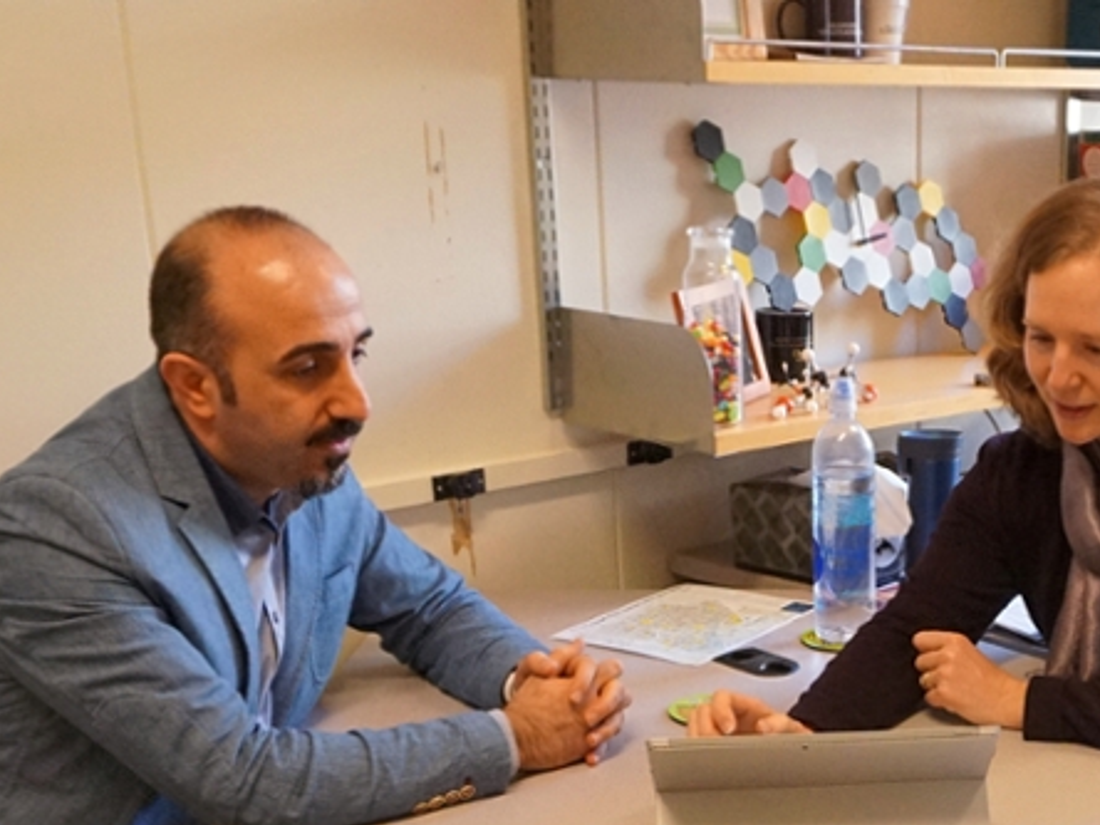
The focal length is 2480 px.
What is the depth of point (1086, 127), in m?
3.535
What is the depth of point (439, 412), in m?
2.842
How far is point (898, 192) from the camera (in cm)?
325.7
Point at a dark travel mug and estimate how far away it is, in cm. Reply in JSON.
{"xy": [927, 481], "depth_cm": 293.2}
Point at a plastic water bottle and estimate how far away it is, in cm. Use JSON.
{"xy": [843, 519], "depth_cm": 277.6}
